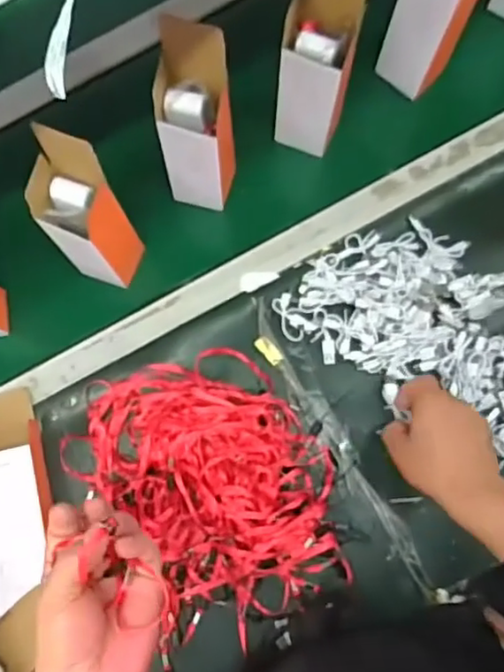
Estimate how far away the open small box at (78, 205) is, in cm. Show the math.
Edge pixels: (34, 123), (122, 287)
True size: about 19.7 cm
Size in the image = sqrt((122 - 34)^2 + (287 - 123)^2) = 186 px
Focal length: about 630 px
Distance from the camera = focal length * true size / size in the image = 630 * 19.7 / 186 = 66.7 cm
